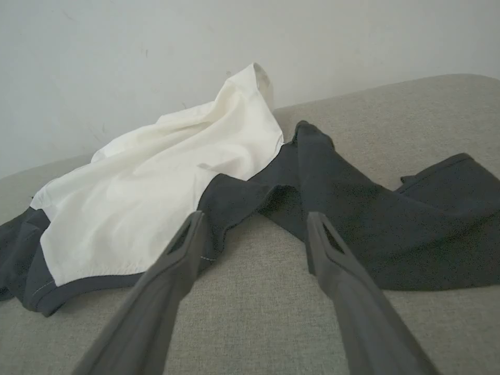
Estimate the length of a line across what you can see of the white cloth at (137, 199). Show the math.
Physical size: about 28.6 cm
Endpoints: (46, 260), (271, 111)
Size in pixels = sqrt((271 - 46)^2 + (260 - 111)^2) = 270 px
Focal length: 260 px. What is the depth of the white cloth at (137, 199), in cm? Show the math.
Depth = focal length * physical size / size in pixels = 260 * 28.6 / 270 = 27.5 cm
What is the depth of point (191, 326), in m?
0.18
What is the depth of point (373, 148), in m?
0.28
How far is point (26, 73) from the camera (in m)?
0.56
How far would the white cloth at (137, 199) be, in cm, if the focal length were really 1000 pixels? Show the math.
Depth = focal length * physical size / size in pixels = 1000 * 28.6 / 270 = 105.9 cm
